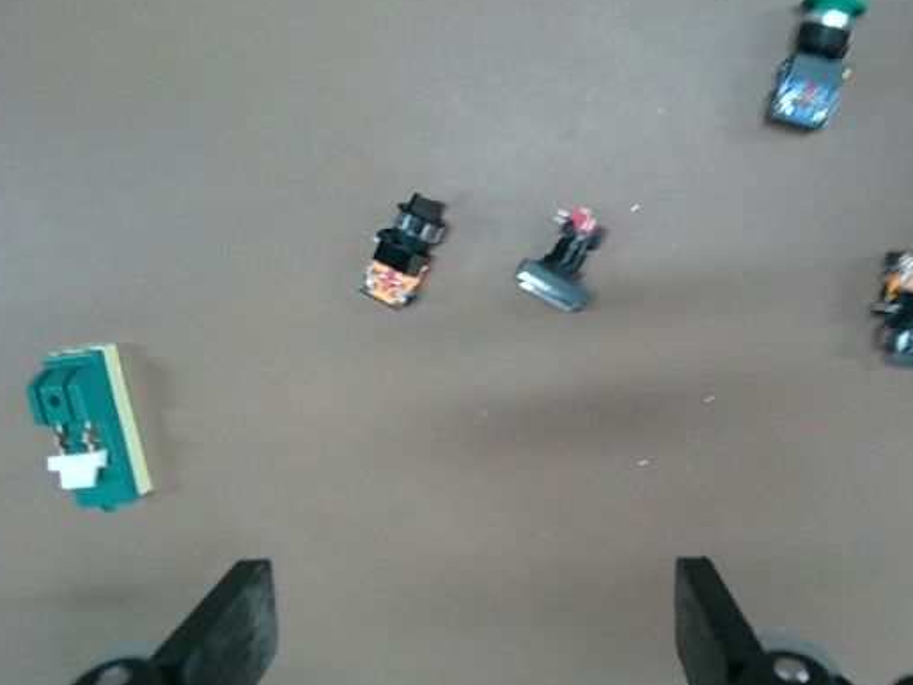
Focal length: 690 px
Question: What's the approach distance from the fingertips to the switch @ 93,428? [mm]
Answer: 330

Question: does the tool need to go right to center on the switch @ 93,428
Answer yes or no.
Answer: no

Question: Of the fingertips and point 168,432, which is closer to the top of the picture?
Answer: point 168,432

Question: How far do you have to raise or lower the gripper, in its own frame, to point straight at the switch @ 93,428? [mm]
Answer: 49 down

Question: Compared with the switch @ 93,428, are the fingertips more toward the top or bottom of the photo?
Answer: bottom

